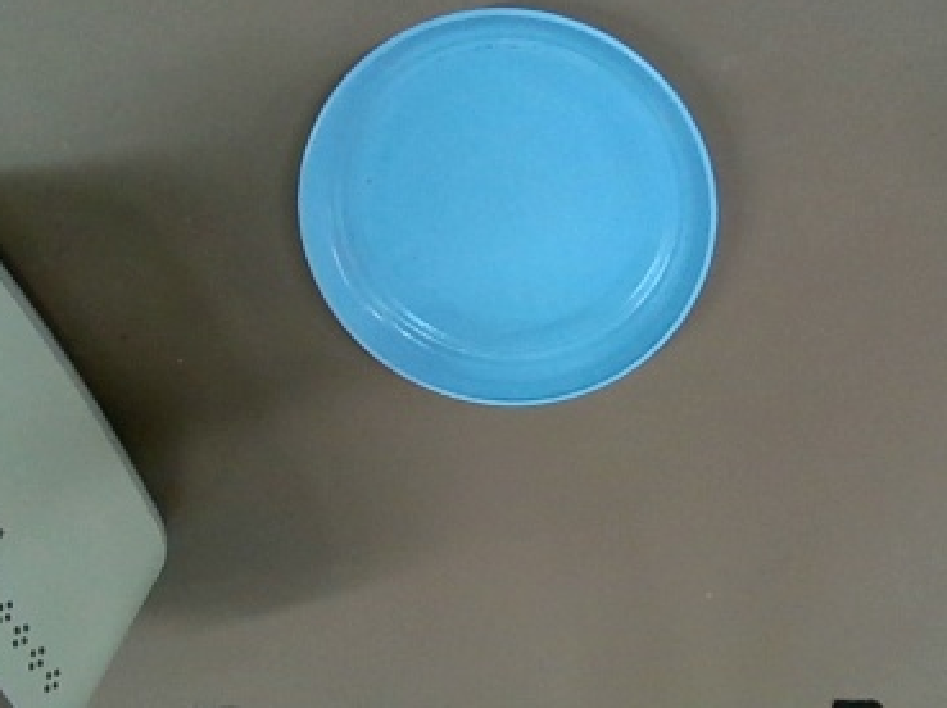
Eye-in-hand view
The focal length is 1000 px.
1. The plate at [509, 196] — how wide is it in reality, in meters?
0.198 meters
